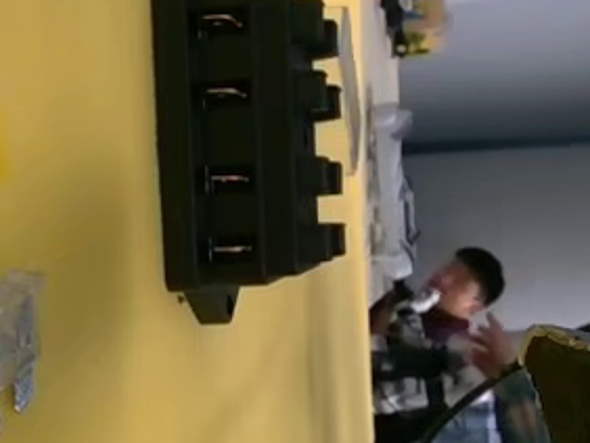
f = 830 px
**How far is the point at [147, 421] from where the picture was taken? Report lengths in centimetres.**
about 16.5 centimetres

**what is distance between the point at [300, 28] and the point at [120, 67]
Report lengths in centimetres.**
about 4.2 centimetres

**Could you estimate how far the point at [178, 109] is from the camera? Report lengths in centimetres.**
about 17.2 centimetres

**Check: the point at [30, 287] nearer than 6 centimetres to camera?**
no

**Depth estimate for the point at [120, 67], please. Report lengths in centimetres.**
about 15.8 centimetres

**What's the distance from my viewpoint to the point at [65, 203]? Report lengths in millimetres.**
about 131 millimetres

